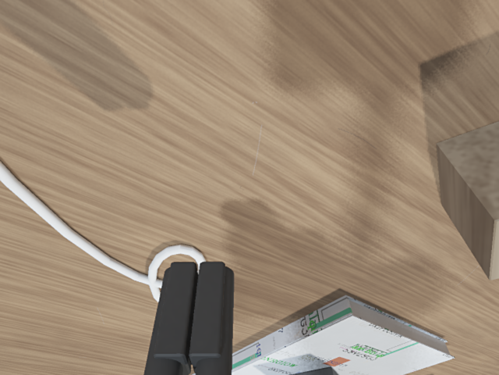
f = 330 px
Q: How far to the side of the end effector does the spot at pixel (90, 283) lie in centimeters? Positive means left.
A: +8
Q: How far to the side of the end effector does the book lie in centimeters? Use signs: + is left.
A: -9
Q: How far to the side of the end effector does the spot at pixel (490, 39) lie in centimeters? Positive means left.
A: -10
